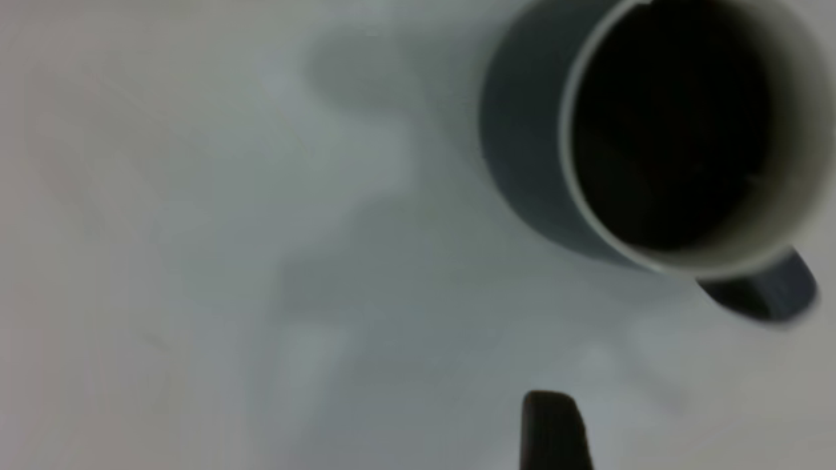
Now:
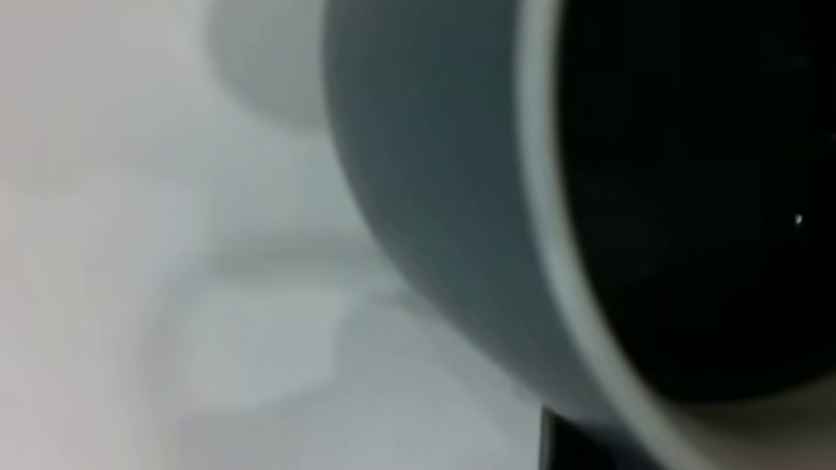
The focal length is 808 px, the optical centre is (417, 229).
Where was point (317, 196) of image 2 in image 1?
[437, 107]
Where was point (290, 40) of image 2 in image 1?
[397, 37]
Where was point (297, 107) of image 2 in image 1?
[412, 68]
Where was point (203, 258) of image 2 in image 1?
[396, 158]
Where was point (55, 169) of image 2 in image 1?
[317, 141]
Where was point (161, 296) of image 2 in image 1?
[384, 183]
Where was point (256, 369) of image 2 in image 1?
[441, 204]
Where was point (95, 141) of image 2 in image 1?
[329, 121]
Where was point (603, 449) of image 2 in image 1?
on the gripper
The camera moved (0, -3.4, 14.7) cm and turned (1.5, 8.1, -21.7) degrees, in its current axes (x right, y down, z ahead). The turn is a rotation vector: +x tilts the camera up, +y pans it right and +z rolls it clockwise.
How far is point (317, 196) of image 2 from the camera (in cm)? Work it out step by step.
Same point in image 1: (437, 107)
Lens distortion: small
Corrected for the turn = (437, 107) rotated by (-1.5, -8.1, 21.7) degrees = (365, 122)
Shift in y = 122 - 196 = -74 px
Pixels from centre = 122 - 229 = -107 px
Depth = (focal length * move down - pixels from centre * move ahead) / shift = (808 * (-3.4) - (-107) * 14.7) / (-74) = (-2747.2 - (-1572.9)) / (-74) = -1174.3 / (-74) = 15.9 cm
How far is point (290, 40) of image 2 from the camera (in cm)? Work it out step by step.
Same point in image 1: (397, 37)
Lens distortion: small
Corrected for the turn = (397, 37) rotated by (-1.5, -8.1, 21.7) degrees = (354, 42)
Shift in x = 354 - 290 = 64 px
Pixels from centre = 354 - 417 = -63 px
Depth = (focal length * move right - pixels from centre * move ahead) / shift = (808 * 0 - (-63) * 14.7) / 64 = (0 - (-926.1)) / 64 = 926.1 / 64 = 14.5 cm
